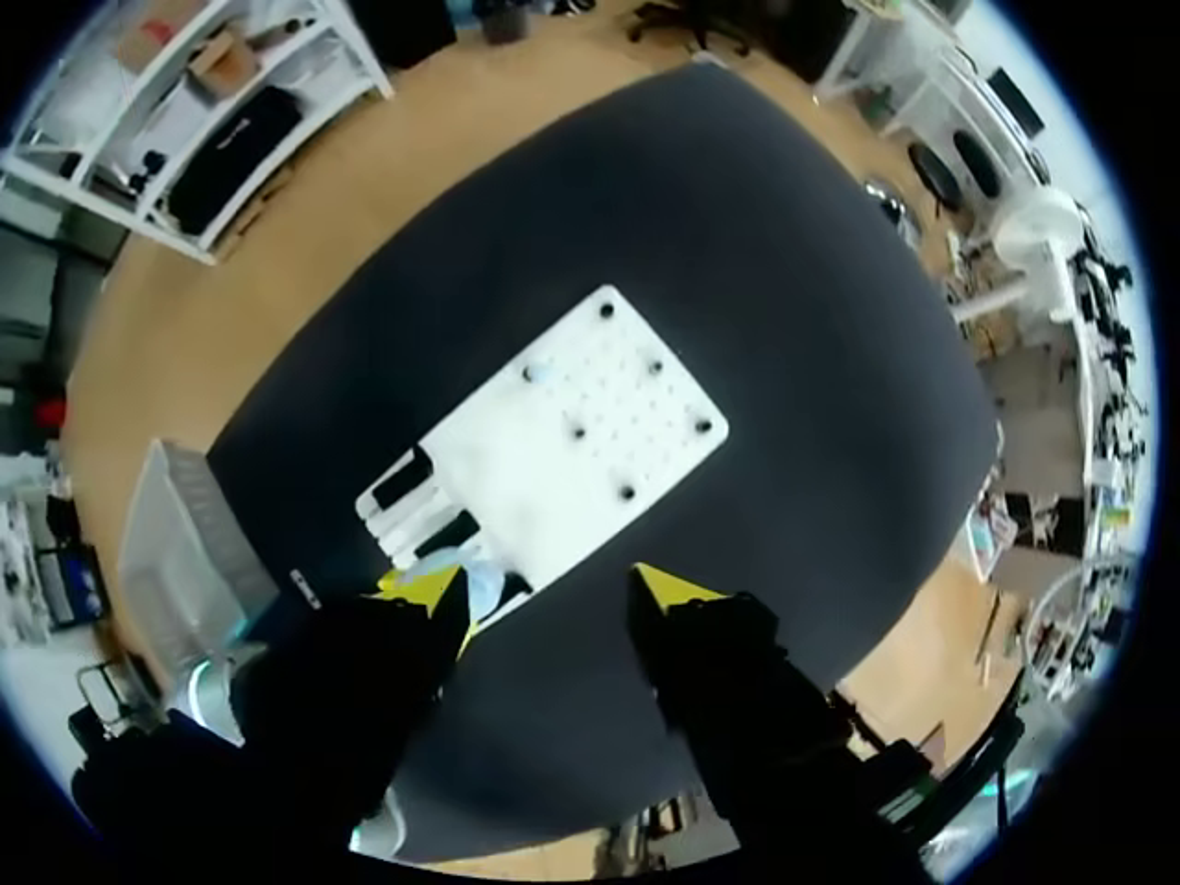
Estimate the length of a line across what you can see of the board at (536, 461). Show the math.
Real span ≈ 16.3 cm
Edges: (475, 390), (605, 541)
Span in pixels = sqrt((605 - 475)^2 + (541 - 390)^2) = 199 px
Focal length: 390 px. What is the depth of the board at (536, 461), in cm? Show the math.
Depth = focal length * real span / span in pixels = 390 * 16.3 / 199 = 31.9 cm
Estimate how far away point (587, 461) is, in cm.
31.0
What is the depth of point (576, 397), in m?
0.313
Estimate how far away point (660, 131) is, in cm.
33.0
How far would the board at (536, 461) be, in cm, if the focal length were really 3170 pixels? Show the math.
Depth = focal length * real span / span in pixels = 3170 * 16.3 / 199 = 259.7 cm
